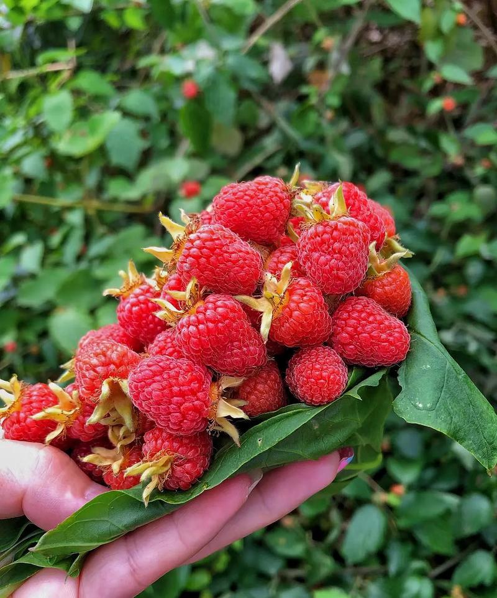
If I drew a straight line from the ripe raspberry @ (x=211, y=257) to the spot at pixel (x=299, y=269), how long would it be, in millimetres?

25 millimetres.

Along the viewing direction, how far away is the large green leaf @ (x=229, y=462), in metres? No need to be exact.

0.17 metres.

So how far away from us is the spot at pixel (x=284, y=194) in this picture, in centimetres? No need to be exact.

18 centimetres.

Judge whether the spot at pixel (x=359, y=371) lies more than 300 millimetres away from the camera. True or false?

False.

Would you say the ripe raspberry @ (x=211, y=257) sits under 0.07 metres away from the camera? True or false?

False.

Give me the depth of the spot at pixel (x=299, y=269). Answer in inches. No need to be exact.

7 inches.

